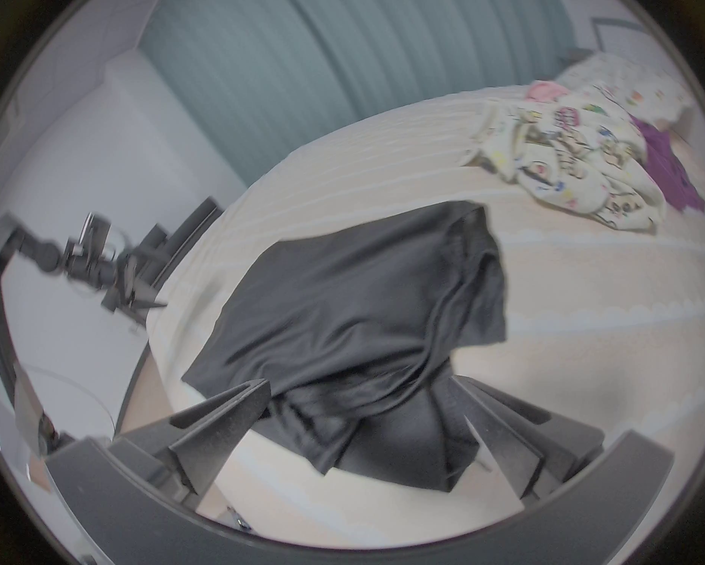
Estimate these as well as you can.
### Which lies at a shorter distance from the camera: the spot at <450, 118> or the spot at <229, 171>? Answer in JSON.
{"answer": "spot at <450, 118>"}

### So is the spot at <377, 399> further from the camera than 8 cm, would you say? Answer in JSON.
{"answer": true}

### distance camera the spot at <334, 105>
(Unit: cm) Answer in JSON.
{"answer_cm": 116.1}

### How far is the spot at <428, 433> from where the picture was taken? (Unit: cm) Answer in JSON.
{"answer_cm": 8.5}

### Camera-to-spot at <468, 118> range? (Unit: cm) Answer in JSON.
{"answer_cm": 35.5}

